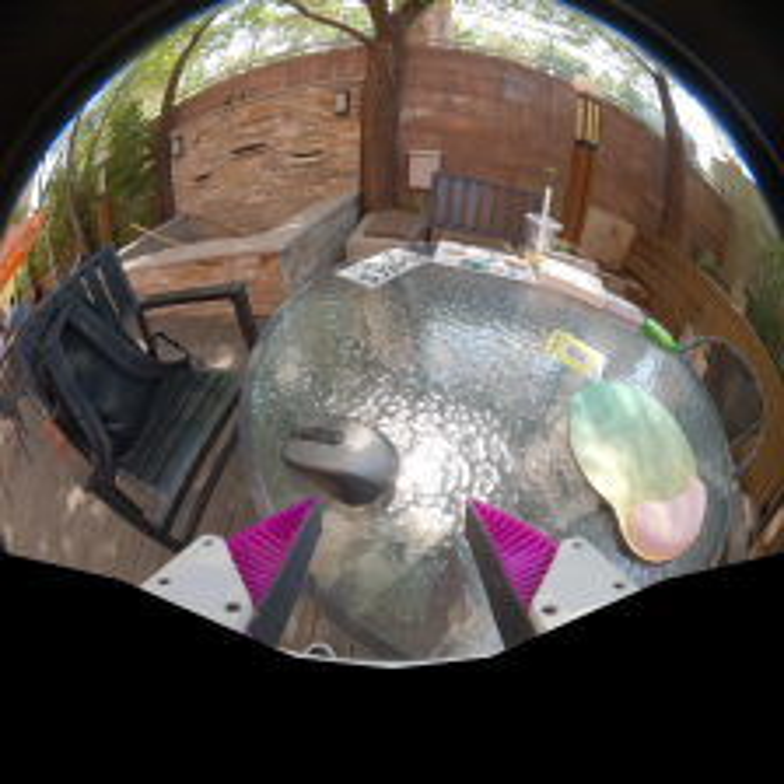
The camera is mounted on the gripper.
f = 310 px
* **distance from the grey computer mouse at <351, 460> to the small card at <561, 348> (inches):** 13.1
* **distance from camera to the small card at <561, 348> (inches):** 15.0
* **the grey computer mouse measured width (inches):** 2.1
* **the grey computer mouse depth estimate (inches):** 8.3
